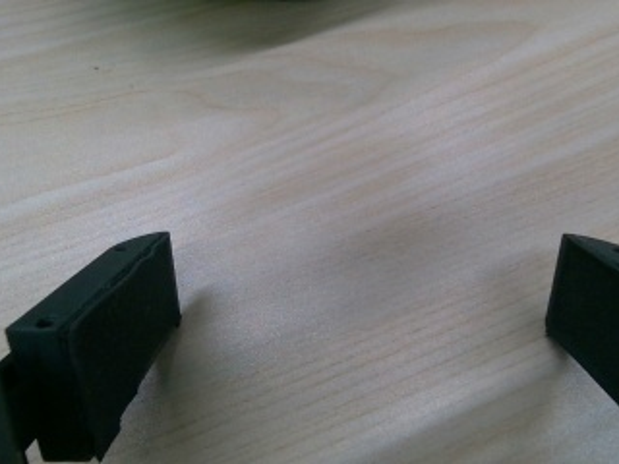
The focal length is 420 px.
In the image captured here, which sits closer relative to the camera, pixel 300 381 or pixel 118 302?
pixel 118 302

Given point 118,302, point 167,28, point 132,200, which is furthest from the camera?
point 167,28

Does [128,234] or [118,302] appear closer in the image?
[118,302]

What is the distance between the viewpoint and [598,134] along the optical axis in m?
0.123

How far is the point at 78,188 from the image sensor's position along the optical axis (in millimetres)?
122

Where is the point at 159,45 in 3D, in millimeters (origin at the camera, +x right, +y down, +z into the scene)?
(-52, -64, 146)

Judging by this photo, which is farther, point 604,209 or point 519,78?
point 519,78

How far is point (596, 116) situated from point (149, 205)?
5.36 inches

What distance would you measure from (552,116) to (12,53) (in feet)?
0.591

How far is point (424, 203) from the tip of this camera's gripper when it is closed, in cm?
2.4

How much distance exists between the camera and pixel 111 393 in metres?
0.068

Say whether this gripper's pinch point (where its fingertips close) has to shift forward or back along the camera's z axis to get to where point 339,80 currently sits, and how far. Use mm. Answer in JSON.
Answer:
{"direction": "forward", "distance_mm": 23}

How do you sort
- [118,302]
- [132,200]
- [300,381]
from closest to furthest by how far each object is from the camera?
1. [118,302]
2. [300,381]
3. [132,200]

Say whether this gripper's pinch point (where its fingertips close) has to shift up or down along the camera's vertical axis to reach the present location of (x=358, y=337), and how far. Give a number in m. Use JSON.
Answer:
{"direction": "down", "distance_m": 0.017}

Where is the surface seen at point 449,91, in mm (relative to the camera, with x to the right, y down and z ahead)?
(45, -45, 132)

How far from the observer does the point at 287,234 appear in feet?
0.368

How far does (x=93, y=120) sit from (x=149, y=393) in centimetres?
8.6

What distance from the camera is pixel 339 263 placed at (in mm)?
108

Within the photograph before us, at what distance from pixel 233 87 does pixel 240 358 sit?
8.5cm

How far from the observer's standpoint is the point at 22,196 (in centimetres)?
12.1

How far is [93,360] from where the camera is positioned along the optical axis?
64 mm

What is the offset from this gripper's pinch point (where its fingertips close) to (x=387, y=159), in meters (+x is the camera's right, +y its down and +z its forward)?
(0.009, -0.029, 0.009)

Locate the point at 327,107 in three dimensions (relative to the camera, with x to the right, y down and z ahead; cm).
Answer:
(0.6, -3.9, 13.1)

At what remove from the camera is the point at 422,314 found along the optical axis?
3.98 inches

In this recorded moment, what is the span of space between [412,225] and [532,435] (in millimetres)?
55

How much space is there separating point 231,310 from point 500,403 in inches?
2.58

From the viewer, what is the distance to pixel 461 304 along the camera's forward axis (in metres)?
0.102
